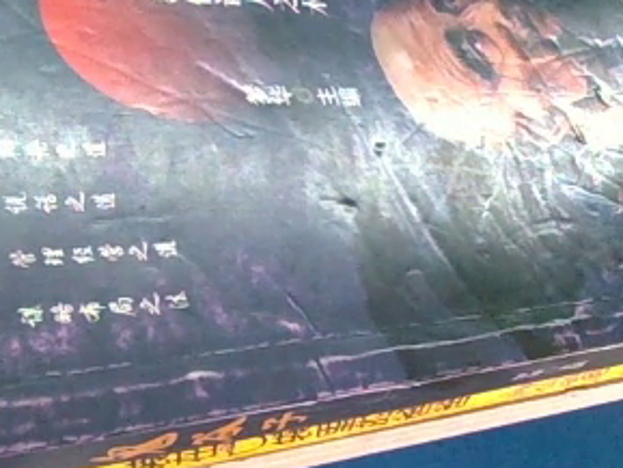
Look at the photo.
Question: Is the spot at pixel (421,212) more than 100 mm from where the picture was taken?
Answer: Yep

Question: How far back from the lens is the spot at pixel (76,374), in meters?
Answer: Roughly 0.105 m.

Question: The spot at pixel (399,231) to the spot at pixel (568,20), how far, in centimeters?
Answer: I get 7.5 cm.

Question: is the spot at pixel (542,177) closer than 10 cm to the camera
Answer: Nope

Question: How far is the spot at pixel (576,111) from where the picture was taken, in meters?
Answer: Roughly 0.164 m from the viewpoint.

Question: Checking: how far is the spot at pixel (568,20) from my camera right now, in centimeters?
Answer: Roughly 17.6 cm.

